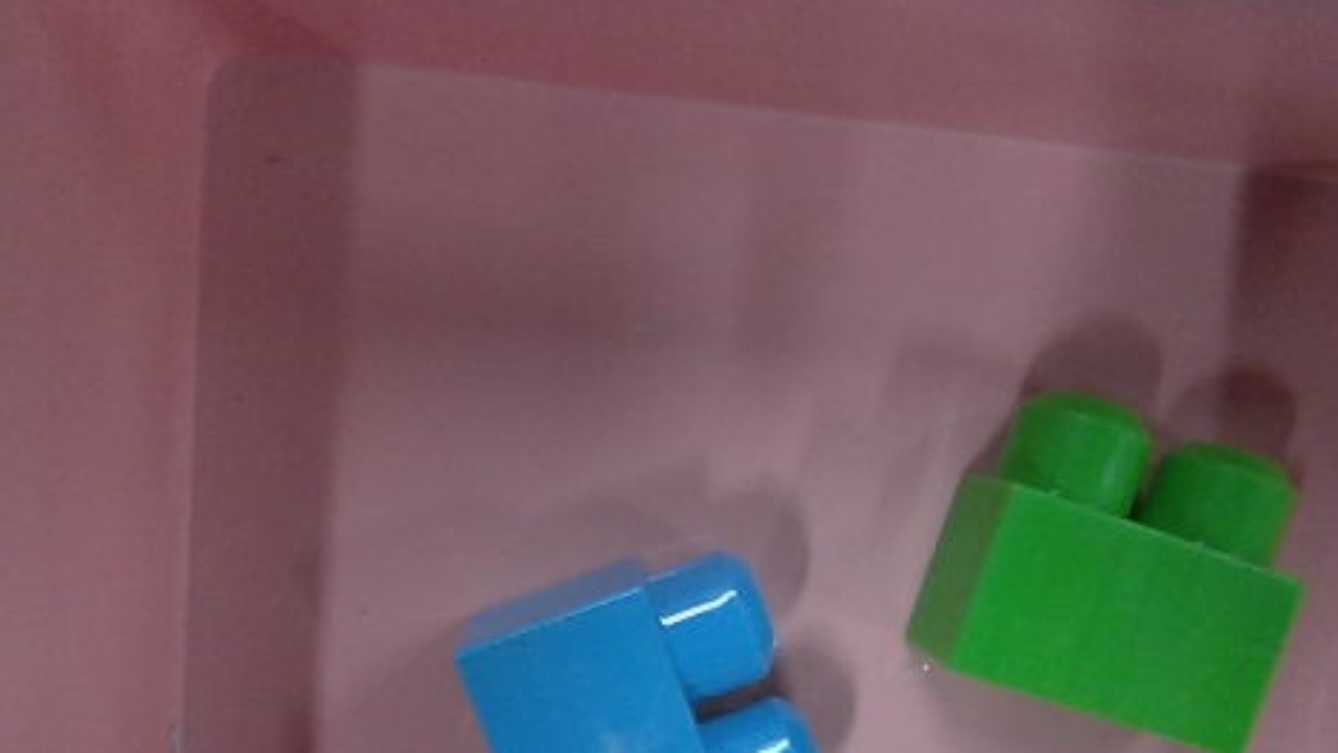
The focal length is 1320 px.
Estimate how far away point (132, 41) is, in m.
0.217
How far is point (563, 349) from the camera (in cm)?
27.1
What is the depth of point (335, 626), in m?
0.275
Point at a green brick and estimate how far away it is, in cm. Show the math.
Location: (1148, 620)
Edges: (950, 508), (1286, 627)
Apparent size = √((1286 - 950)² + (627 - 508)²) = 356 px
Physical size ≈ 6.9 cm
Distance = focal length × physical size / apparent size = 1320 × 6.9 / 356 = 25.6 cm
